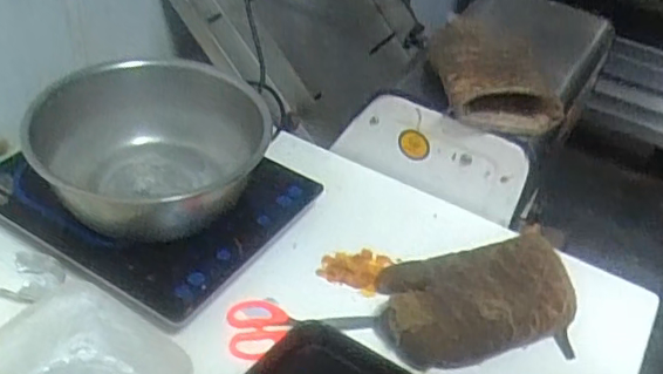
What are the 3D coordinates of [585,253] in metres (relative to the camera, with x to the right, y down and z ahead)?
(0.772, 0.203, 2.066)

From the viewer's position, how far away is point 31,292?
0.775 m

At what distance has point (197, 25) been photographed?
1031 mm

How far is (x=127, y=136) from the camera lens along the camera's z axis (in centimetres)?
86.8

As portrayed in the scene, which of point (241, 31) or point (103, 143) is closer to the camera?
point (103, 143)

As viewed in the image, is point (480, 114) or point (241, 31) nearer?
point (480, 114)

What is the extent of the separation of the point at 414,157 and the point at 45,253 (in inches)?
19.76

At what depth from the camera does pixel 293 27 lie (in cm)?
123.5

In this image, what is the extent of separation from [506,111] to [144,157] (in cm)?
47.4

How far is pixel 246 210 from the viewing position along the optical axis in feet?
2.773

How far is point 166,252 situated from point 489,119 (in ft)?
1.453

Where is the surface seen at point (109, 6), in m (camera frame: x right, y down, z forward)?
(-0.313, -0.255, 0.978)

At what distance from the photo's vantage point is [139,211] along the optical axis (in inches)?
28.88

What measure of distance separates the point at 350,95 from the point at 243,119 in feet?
1.529

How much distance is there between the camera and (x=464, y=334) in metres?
0.765

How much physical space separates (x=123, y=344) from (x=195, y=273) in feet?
0.414

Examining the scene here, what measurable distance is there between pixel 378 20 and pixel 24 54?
2.075 ft

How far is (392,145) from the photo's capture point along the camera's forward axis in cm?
98.7

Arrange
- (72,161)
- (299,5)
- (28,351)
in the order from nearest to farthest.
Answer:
(28,351)
(72,161)
(299,5)

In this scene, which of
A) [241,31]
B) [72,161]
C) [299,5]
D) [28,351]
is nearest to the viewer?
[28,351]

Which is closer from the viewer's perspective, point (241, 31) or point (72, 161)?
point (72, 161)

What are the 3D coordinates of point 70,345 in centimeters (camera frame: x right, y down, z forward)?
(-26.3, 16.0, 69.5)

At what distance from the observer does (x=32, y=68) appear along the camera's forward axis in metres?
0.929
